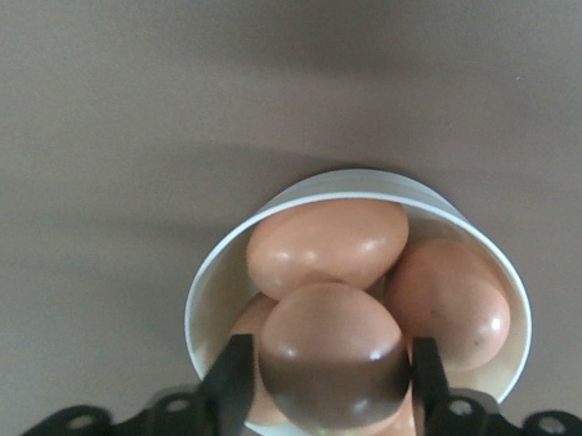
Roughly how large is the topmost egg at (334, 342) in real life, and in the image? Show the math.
True size ~ 4.1 cm
Endpoints: (334, 283), (334, 432)
Size in pixels = 432 - 283 = 149 px
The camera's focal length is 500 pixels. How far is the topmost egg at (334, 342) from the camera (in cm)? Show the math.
Distance = focal length * true size / size in pixels = 500 * 4.1 / 149 = 13.8 cm
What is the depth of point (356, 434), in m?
0.141
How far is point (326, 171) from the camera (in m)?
0.191
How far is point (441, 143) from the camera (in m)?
0.187
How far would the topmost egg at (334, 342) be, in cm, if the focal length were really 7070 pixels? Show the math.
Distance = focal length * true size / size in pixels = 7070 * 4.1 / 149 = 194.5 cm
